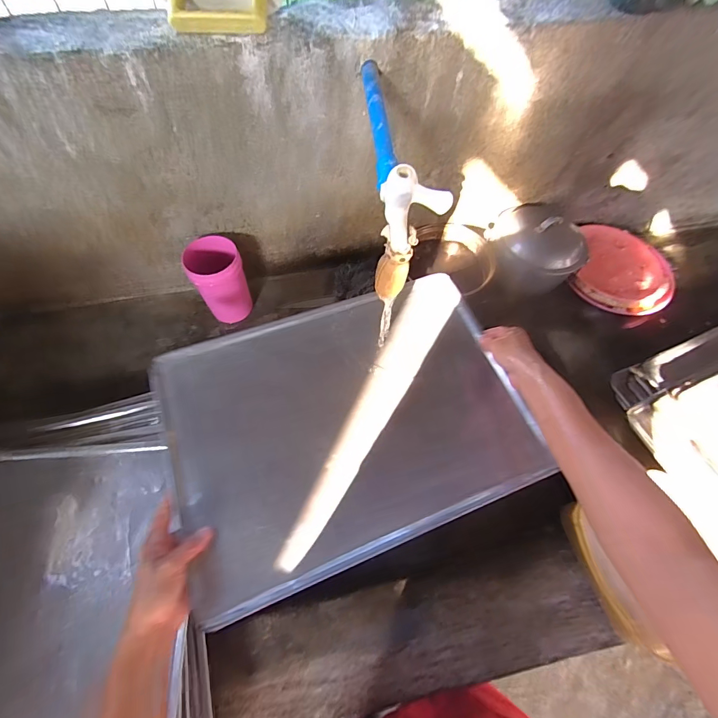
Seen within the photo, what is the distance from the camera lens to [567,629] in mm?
489

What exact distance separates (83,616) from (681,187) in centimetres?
118.8

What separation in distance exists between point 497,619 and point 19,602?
58.6 cm

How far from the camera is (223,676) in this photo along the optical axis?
18.02 inches

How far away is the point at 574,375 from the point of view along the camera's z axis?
26.83 inches

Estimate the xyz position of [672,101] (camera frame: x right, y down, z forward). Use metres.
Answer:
(0.487, -0.401, 0.585)

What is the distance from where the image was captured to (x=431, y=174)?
2.059 feet

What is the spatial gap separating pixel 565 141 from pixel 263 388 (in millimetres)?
623

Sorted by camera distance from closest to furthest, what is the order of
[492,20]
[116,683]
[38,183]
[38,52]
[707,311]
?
[116,683] → [38,52] → [492,20] → [38,183] → [707,311]

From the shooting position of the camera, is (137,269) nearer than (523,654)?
No

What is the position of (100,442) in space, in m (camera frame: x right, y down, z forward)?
(-0.377, 0.122, 0.549)

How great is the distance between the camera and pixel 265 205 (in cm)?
61.2

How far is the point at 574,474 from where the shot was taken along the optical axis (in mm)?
390

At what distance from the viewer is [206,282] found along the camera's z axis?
0.618m

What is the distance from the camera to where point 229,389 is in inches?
19.51

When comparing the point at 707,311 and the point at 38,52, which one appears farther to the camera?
the point at 707,311

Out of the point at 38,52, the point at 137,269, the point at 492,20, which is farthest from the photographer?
the point at 137,269

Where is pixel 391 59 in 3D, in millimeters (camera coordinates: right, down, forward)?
(41, -368, 462)

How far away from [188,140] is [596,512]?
0.646m

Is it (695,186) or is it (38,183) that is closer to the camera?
(38,183)

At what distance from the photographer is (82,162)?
1.624 feet

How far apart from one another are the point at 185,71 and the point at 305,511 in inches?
20.65

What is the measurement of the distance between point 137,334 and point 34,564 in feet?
1.227
